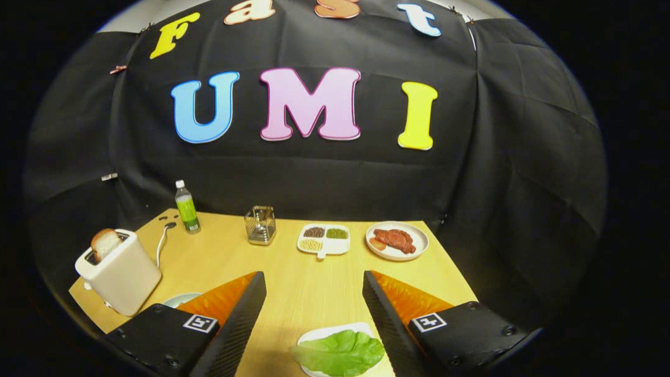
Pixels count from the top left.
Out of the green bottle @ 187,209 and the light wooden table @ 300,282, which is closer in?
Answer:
the light wooden table
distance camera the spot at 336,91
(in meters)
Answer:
about 0.634m
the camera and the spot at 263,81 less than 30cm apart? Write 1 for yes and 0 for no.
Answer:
0
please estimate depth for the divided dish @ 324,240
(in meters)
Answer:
about 0.575m
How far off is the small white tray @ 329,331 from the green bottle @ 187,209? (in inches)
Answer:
about 23.7in
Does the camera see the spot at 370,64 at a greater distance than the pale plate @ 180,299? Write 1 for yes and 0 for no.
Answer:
1
